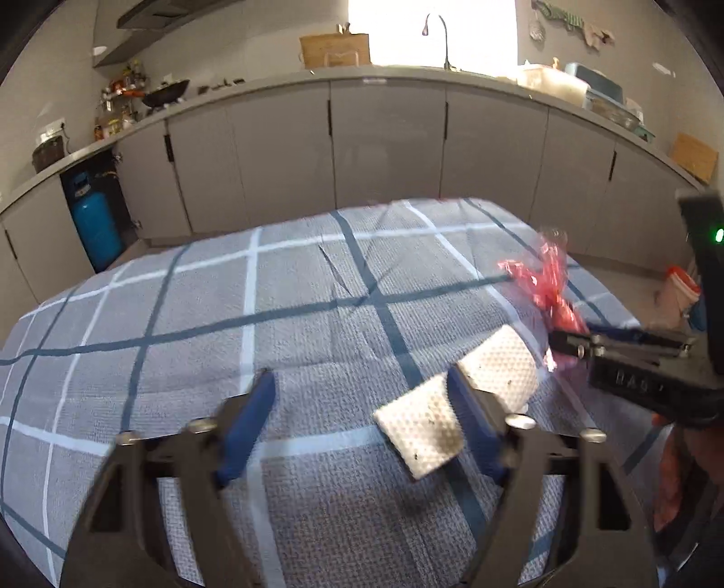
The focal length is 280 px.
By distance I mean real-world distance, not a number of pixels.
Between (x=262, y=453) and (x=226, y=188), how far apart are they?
1275 mm

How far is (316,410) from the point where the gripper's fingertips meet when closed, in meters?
0.04

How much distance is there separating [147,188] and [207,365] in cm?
154.4

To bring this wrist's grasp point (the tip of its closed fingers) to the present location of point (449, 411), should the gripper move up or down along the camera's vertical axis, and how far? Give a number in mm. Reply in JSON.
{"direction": "down", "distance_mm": 25}

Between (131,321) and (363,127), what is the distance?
0.98 metres

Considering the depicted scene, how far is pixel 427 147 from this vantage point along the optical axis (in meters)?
0.92

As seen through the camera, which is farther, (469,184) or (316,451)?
(469,184)

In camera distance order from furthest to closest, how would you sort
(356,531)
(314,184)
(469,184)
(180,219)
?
(180,219)
(314,184)
(469,184)
(356,531)

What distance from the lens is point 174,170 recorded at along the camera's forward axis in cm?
105.3

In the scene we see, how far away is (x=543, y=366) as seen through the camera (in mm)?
168

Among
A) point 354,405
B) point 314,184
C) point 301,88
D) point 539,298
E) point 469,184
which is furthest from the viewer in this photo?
point 314,184

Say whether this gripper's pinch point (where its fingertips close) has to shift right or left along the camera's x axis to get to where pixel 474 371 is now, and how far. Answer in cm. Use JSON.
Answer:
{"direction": "right", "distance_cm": 6.7}

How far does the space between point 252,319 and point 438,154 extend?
0.99m

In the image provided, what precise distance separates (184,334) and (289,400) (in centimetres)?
11.4

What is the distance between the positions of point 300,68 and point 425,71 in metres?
0.84

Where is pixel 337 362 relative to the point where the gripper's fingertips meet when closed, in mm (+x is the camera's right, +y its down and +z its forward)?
(-13, 8, 47)

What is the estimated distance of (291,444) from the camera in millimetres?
134

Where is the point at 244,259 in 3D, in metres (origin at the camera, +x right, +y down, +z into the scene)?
(-0.119, -0.038, 0.272)

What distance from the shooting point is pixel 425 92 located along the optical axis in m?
0.78

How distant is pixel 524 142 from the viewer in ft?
2.71

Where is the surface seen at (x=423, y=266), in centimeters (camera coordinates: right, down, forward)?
(6.1, -2.9, 26.1)

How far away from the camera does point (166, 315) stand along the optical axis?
0.701ft

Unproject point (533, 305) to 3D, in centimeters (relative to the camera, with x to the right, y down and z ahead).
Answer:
(15.6, 0.8, 21.6)

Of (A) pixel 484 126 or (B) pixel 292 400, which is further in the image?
(A) pixel 484 126

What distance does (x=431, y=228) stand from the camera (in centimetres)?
32.0

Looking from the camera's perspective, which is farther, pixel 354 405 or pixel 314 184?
pixel 314 184

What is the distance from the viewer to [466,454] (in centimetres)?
12.9
